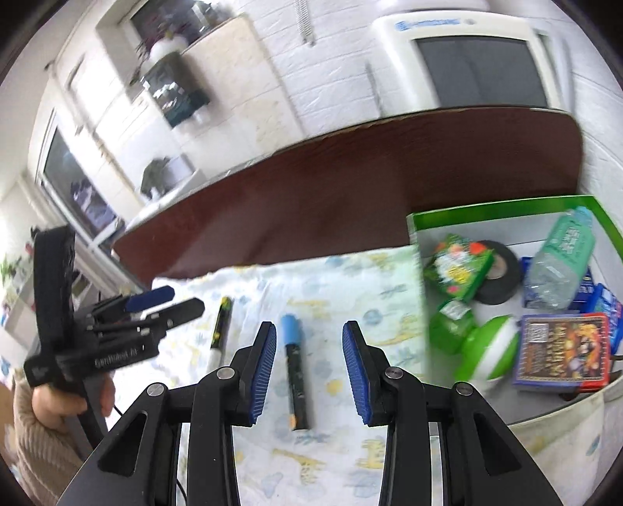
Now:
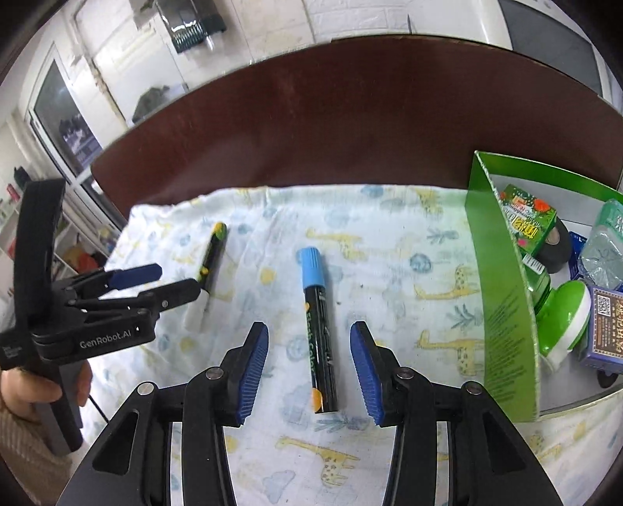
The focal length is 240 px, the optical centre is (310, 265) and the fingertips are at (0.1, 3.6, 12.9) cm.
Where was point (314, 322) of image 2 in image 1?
[291, 369]
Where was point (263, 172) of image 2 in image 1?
[254, 248]
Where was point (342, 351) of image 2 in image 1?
[311, 389]
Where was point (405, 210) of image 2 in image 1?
[363, 273]
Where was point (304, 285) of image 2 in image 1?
[285, 343]
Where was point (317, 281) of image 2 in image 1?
[293, 340]
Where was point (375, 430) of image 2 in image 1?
[336, 442]
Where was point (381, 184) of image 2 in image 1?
[342, 254]
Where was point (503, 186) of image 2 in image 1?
[442, 237]
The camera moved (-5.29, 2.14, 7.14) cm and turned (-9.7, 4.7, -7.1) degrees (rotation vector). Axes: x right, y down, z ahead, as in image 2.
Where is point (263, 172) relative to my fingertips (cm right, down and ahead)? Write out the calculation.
Match in image 1: (254, 248)
Lens distortion: too large to triangulate
Estimated depth ≈ 25.1 cm
Right of the camera ≈ -5.2 cm
Down from the camera ≈ -10.4 cm
From the fingertips = (right, down, depth) - fingertips = (-5.2, -10.4, 25.1) - (0.1, 3.6, 12.9) = (-5.3, -14.0, 12.2) cm
Would the fingertips close on that exact spot? no
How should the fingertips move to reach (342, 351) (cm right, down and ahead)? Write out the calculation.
Match in image 1: (311, 389)
Lens distortion: small
Corrected for the turn = (311, 389) rotated by (9.7, -4.7, 7.1) degrees = (280, 340)
Shift in x = 280 - 342 = -62 px
Pixels from centre = 280 - 310 = -30 px
Depth = (focal length × move right - pixels from centre × move ahead) / shift = (240 × (-5.29) - (-30) × 7.14) / (-62) = (-1269.6 - (-214.2)) / (-62) = -1055.4 / (-62) = 17.0 cm
Right of the camera ≈ 2.4 cm
Down from the camera ≈ 6.4 cm
From the fingertips = (right, down, depth) - fingertips = (2.4, 6.4, 17.0) - (0.1, 3.6, 12.9) = (2.3, 2.8, 4.1) cm
Would the fingertips close on that exact spot? no
